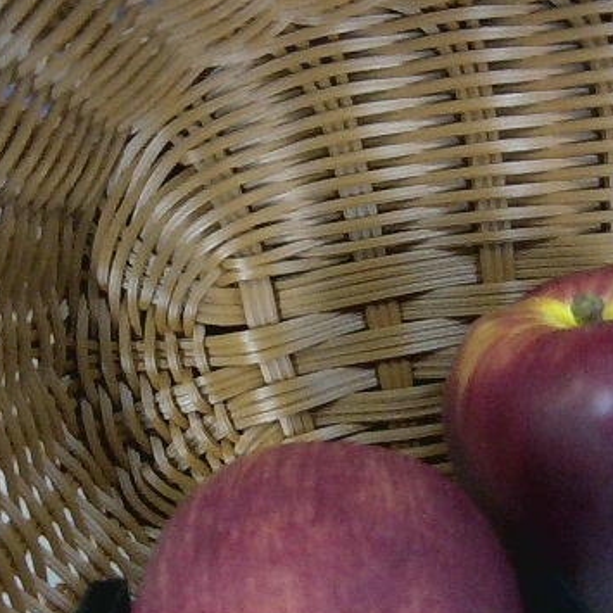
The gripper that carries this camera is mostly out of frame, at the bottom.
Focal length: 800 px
[request] Up or down in the image to point at the apple near <328, 589>? Tell me briefly.
[reply] I'd say up.
[request] Let me know the depth of the apple near <328, 589>. (Unit: inches) Round it. Tell me briefly.
[reply] The apple near <328, 589> sits about 5 inches away.
